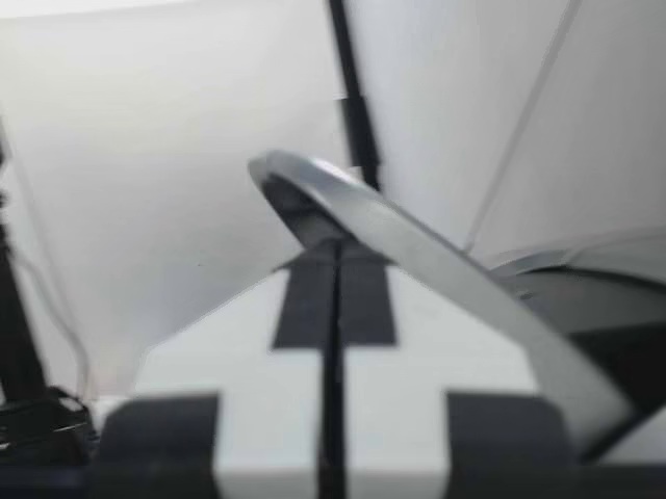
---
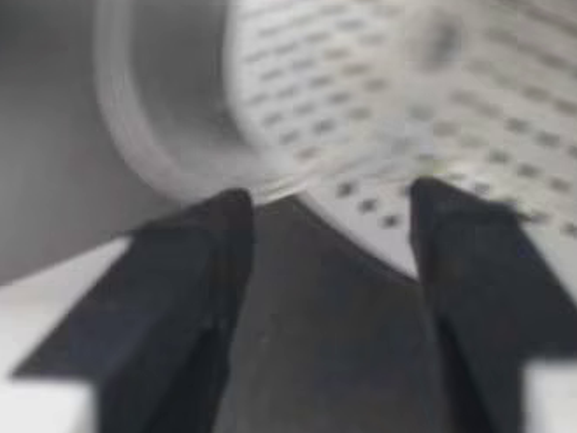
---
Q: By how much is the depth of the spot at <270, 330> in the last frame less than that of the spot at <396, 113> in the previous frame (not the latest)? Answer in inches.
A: 13.1
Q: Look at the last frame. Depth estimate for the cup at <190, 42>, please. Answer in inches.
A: 15.6
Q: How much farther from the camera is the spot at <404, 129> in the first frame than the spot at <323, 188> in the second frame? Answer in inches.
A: 14.6
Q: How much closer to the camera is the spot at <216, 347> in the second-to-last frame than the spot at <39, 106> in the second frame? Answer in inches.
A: 14.8
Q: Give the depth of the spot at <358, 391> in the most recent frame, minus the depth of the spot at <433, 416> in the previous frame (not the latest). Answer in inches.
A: 10.4
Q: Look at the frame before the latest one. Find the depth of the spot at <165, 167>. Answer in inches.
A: 32.0
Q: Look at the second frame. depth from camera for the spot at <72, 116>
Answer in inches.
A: 17.1
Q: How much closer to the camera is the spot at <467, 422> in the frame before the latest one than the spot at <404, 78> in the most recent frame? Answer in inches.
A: 9.4
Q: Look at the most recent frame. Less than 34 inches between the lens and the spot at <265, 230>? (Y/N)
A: Y.
